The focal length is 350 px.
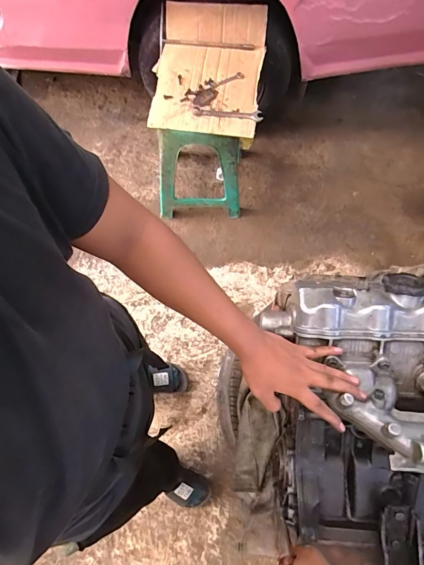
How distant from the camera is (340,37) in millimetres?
1055

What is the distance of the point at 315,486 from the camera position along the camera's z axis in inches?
20.97

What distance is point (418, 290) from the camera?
498 millimetres

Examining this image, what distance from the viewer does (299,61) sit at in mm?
1162

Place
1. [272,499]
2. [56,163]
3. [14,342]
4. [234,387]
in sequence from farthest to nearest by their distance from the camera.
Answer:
1. [234,387]
2. [272,499]
3. [56,163]
4. [14,342]

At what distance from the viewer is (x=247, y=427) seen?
0.713 metres

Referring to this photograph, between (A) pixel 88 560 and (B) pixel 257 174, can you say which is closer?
(A) pixel 88 560

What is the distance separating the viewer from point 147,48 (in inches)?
46.76

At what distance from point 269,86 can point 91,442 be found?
4.402ft

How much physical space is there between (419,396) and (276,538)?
0.394 m

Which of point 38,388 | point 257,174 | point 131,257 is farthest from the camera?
point 257,174

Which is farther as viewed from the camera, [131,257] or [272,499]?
[272,499]

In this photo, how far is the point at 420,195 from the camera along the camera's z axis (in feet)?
4.771

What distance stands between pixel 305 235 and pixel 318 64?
0.589 m

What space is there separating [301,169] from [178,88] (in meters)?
0.653

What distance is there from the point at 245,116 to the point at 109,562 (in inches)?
57.85

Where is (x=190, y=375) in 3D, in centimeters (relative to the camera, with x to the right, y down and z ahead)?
(-7.8, 34.6, 130.6)

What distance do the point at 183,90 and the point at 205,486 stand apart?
1.269 m

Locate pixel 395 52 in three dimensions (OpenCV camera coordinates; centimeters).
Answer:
(57.2, -71.8, 109.4)

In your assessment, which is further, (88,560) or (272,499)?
(88,560)

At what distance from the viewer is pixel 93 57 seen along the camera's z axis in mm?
1235

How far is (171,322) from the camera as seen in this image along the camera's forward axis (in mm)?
1356

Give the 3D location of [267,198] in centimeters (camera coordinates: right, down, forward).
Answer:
(23.3, -35.4, 148.0)
